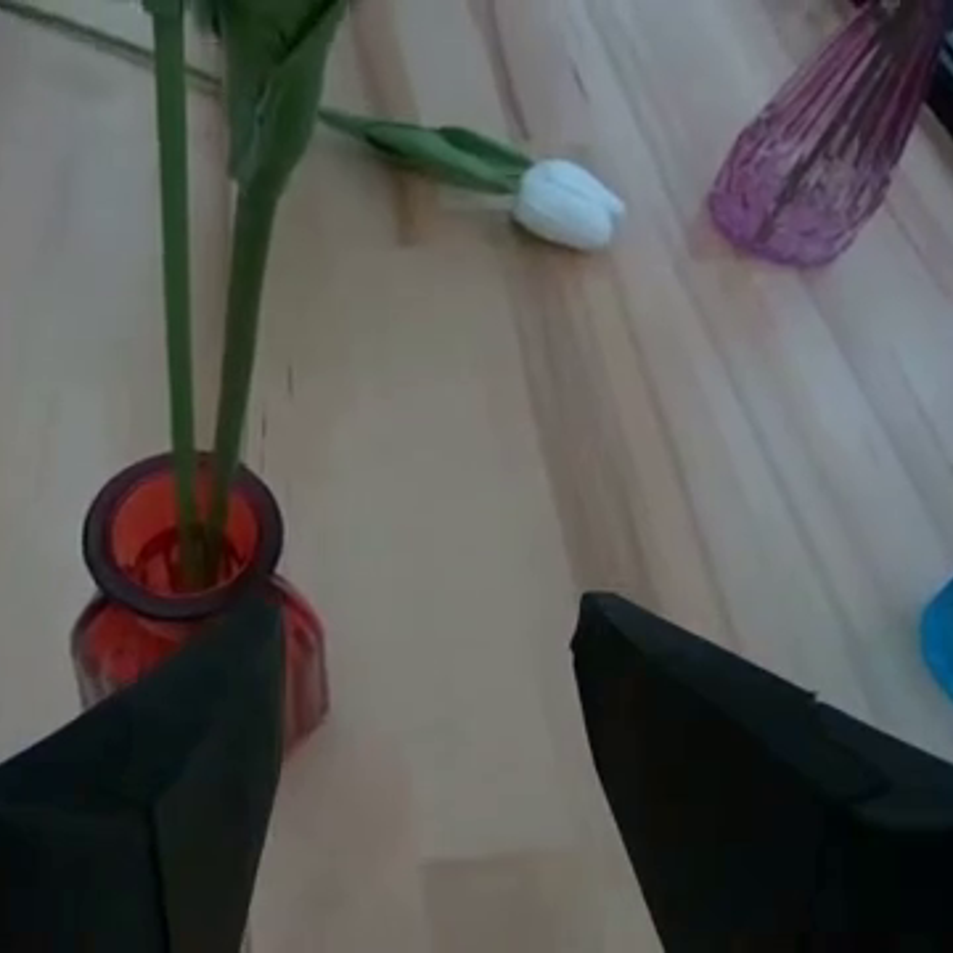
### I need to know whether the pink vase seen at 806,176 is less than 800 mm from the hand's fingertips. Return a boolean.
true

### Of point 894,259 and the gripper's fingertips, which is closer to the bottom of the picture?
the gripper's fingertips

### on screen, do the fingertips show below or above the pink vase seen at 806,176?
below

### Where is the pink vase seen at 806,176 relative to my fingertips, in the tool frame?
177 mm right, then 49 mm up, then 287 mm forward

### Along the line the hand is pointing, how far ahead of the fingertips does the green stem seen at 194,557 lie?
about 54 mm

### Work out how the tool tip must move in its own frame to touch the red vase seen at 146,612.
49 mm left, then 22 mm down, then 43 mm forward

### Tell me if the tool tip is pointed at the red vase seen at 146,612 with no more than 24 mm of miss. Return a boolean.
false

